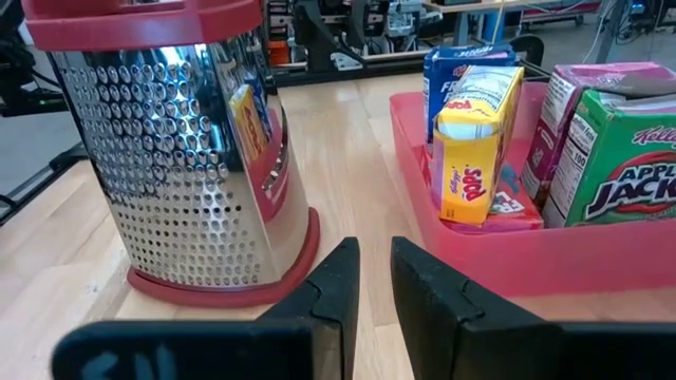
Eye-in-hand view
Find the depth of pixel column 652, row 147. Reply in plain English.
Pixel column 652, row 147 sits 19.2 cm from the camera.
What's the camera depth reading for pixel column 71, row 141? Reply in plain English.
Pixel column 71, row 141 lies at roughly 53.7 cm from the camera.
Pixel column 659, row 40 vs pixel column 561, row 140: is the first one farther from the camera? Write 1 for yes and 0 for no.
1
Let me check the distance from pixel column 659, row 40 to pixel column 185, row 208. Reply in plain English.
Pixel column 659, row 40 and pixel column 185, row 208 are 484.9 cm apart.
